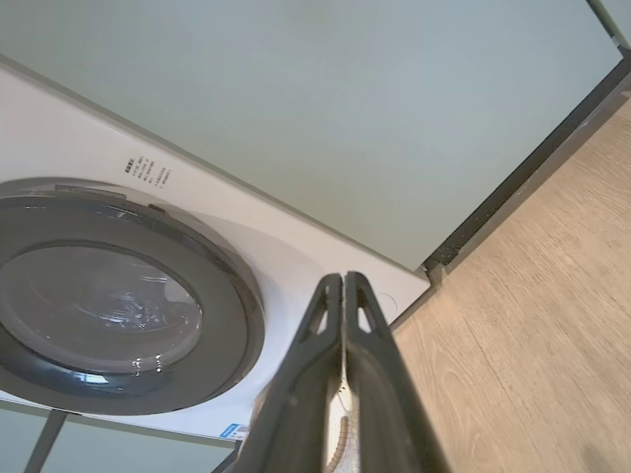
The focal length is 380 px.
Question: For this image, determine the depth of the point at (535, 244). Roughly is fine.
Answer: 526 mm.

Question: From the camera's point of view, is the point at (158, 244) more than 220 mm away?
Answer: Yep.

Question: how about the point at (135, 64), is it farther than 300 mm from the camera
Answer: Yep.

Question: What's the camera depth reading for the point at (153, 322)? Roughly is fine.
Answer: 628 mm.

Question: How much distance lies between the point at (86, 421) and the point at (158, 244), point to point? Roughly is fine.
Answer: 507 mm.

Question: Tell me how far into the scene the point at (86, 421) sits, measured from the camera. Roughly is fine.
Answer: 744 mm.

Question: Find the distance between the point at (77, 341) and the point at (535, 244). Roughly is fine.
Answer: 741 mm.

